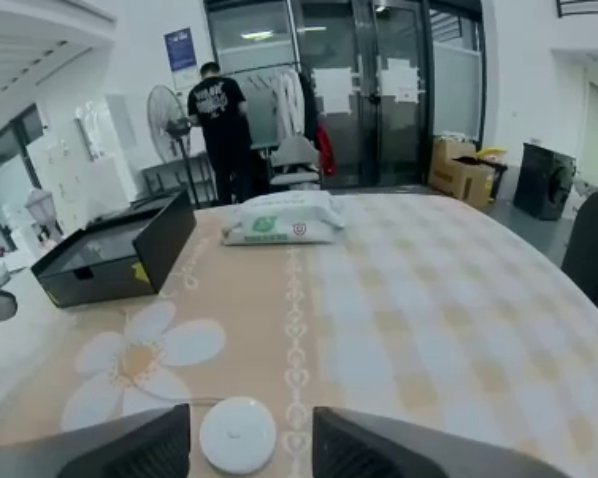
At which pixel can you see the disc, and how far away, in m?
(237, 439), 0.114 m

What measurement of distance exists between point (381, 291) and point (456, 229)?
0.244m

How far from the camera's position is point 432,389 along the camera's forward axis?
15.5cm

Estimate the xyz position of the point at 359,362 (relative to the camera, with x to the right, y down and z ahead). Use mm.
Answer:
(53, 98, 181)

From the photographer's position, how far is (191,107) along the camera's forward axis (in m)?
2.001

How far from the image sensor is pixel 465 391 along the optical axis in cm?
15.0

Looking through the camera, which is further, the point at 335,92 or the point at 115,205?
the point at 335,92

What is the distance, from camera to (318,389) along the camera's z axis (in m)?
0.159

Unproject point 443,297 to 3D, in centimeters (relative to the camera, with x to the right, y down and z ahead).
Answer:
(16.1, 5.8, 25.0)

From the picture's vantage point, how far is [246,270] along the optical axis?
0.311 meters

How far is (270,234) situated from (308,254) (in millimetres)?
65

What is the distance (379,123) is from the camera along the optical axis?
3.098m

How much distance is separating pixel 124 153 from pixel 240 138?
1.347m

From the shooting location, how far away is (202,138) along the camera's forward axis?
249.2 centimetres

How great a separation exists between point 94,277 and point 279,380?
280 mm

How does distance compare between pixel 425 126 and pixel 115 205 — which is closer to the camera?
pixel 115 205

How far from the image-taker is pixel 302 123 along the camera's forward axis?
2.451 metres

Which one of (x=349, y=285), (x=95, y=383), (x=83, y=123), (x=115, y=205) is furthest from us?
(x=83, y=123)
